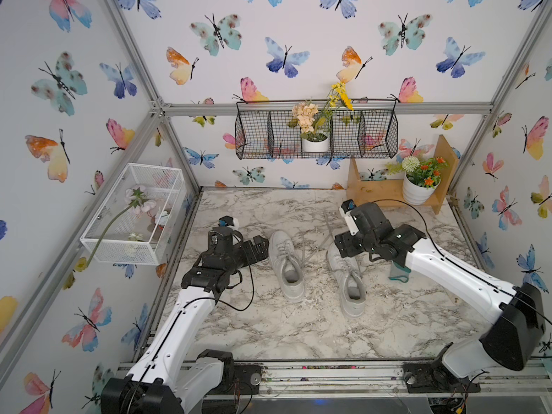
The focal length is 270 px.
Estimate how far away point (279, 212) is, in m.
1.15
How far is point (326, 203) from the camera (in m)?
1.19
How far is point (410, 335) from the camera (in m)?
0.83
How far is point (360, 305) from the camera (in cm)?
78.5
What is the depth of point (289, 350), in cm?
80.7
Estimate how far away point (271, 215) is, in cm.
113.8
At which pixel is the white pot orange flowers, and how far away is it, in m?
(421, 177), 0.999 m
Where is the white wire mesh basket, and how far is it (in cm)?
(150, 200), 76.6 cm
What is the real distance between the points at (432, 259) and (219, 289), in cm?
43.8
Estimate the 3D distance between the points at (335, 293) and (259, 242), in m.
0.35
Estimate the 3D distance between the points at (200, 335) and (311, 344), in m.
0.35
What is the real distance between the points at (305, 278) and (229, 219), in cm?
36.8
